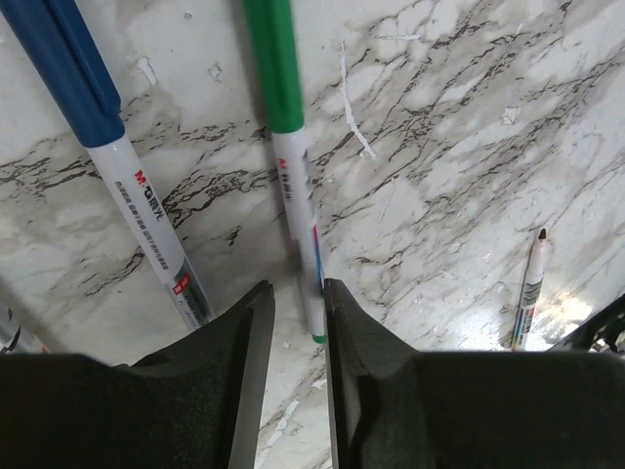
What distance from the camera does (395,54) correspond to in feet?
0.412

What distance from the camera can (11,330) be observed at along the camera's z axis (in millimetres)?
104

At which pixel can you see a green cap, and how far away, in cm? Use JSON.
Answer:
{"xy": [276, 73], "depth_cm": 10.2}

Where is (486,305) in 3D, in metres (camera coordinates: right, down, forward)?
(0.112, 0.043, 0.251)

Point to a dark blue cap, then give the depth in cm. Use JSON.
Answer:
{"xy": [80, 90], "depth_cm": 8.2}

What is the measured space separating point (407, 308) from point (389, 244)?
5.2cm

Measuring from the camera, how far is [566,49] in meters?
0.163

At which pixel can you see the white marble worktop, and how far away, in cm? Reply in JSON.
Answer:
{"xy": [459, 117], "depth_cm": 15.4}

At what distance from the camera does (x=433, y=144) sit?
0.154m

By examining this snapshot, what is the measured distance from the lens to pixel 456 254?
0.668ft

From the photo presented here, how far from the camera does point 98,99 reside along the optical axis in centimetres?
8.5

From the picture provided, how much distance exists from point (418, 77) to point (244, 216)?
0.256 feet

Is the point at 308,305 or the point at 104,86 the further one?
the point at 308,305

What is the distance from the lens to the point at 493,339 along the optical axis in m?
0.285

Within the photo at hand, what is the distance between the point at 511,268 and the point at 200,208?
7.94 inches

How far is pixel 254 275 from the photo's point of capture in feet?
0.476

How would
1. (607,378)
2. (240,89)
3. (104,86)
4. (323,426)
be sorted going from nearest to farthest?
(607,378), (104,86), (240,89), (323,426)

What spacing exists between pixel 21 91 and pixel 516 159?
0.192 meters

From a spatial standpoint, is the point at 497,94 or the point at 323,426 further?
the point at 323,426

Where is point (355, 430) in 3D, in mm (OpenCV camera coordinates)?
(6, 30, 60)
